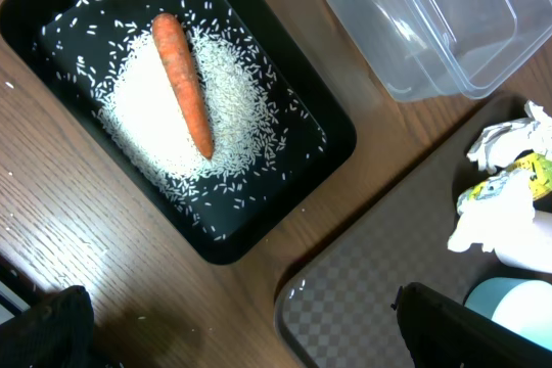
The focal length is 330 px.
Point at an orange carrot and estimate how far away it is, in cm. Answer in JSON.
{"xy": [169, 35], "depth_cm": 28.0}
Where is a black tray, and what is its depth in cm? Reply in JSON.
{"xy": [320, 128], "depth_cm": 34.4}
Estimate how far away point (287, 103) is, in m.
0.336
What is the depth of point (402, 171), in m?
0.375
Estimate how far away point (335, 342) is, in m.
0.363
